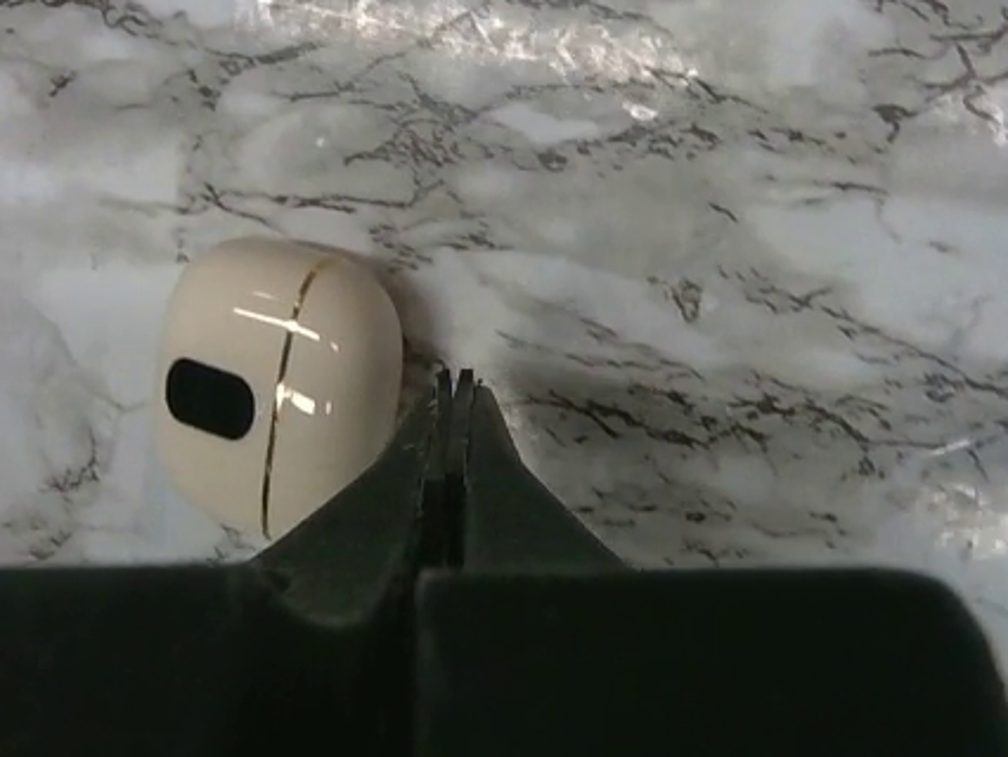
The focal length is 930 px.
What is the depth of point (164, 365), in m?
0.164
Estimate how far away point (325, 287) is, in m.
0.155
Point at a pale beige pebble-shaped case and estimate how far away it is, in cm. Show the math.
Position in the image: (296, 320)
Edge pixels: (253, 531), (300, 246)
Size in pixels = √((300 - 253)² + (531 - 246)²) = 289 px
Real size ≈ 5.1 cm
Distance from the camera = focal length · real size / size in pixels = 930 · 5.1 / 289 = 16.4 cm
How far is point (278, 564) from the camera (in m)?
0.079
